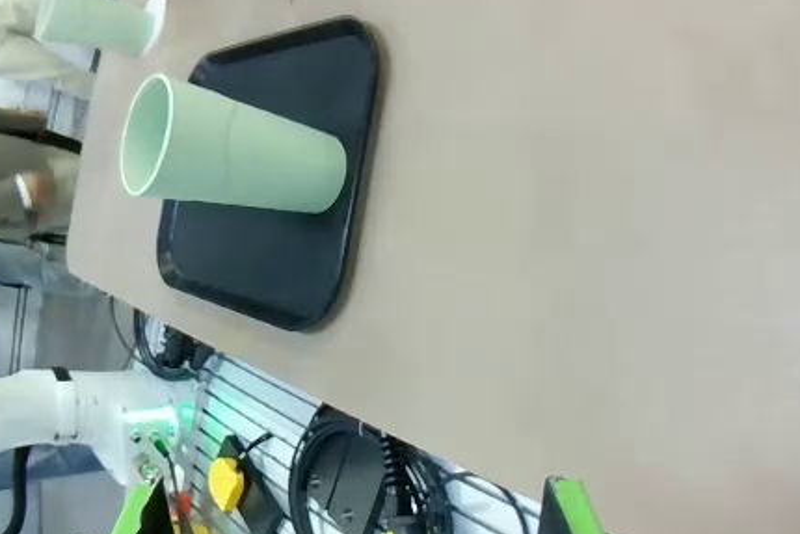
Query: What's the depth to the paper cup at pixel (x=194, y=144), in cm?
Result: ~43.0 centimetres
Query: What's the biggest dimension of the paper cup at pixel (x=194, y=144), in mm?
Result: ~173 millimetres
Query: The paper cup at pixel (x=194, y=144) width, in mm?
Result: ~73 millimetres
